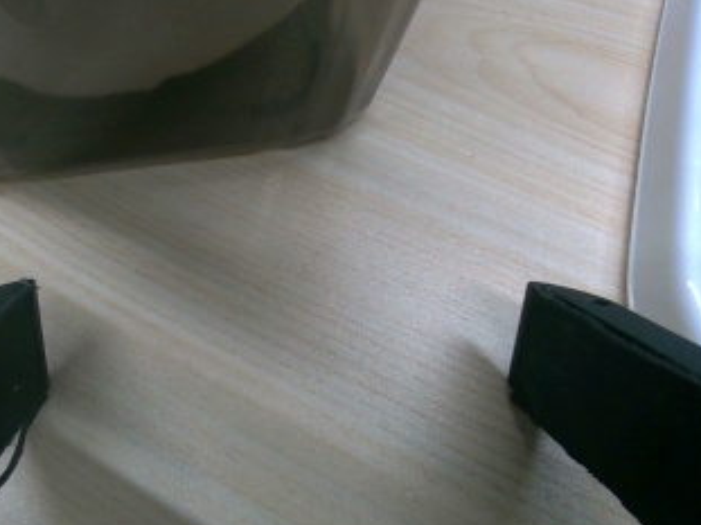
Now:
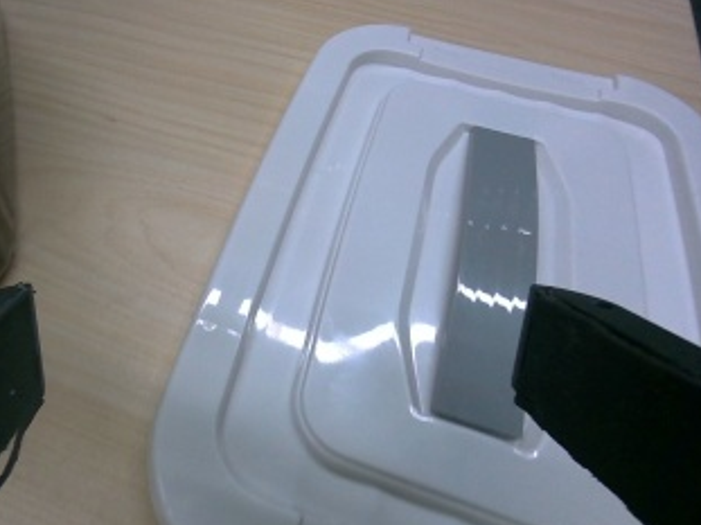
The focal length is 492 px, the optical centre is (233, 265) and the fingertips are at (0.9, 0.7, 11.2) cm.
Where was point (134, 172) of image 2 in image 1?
[492, 2]
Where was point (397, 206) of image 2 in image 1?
out of view
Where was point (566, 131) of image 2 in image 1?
out of view
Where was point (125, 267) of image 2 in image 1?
[516, 107]
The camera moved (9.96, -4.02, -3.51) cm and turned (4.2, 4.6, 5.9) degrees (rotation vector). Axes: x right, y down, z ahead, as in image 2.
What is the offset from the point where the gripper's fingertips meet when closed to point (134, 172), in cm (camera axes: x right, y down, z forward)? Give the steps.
Same point in image 1: (492, 2)
Lens distortion: small
With the camera's turn undone = (492, 2) rotated by (-4.2, -4.6, -5.9) degrees = (411, 34)
Shift in x = 411 − 134 = 277 px
Pixels from centre = 411 − 233 = 178 px
Depth = (focal length × move right − pixels from centre × move ahead) / shift = (492 × 9.96 − 178 × (-3.51)) / 277 = (4900.32 − (-624.78)) / 277 = 5525.1 / 277 = 19.9 cm
Right of the camera = (x − centre x) × depth / focal length = (134 − 233) × 19.9 / 492 = -4.0 cm
Down from the camera = (y − centre y) × depth / focal length = (172 − 265) × 19.9 / 492 = -3.8 cm
From the fingertips = (right, down, depth) − fingertips = (-4.0, -3.8, 19.9) − (0.9, 0.7, 11.2) = (-4.9, -4.5, 8.7) cm
Is that point where the fingertips would close? no
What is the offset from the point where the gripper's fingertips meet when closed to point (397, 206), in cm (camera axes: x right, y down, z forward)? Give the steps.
Same point in image 1: out of view, so can't triangulate
Depth ≈ 18.4 cm
Right of the camera = (x − centre x) × depth / focal length = (397 − 233) × 18.4 / 492 = 6.1 cm
Down from the camera = (y − centre y) × depth / focal length = (206 − 265) × 18.4 / 492 = -2.2 cm
From the fingertips = (right, down, depth) − fingertips = (6.1, -2.2, 18.4) − (0.9, 0.7, 11.2) = (5.2, -2.9, 7.2) cm
Is that point where the fingertips would close? no
